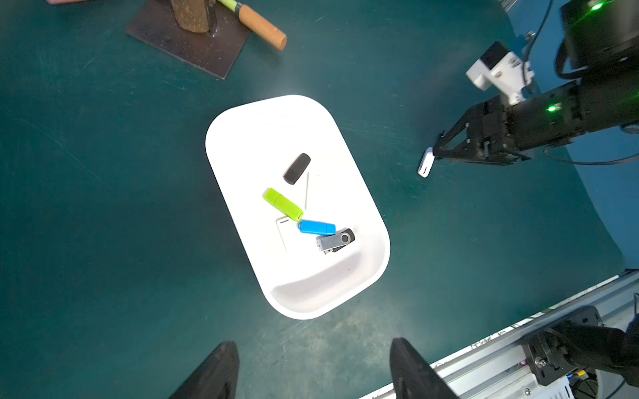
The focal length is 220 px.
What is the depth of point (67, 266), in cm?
23.5
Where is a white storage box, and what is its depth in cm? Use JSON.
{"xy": [269, 131], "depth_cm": 31.8}
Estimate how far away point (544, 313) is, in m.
0.389
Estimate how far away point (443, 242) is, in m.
0.367
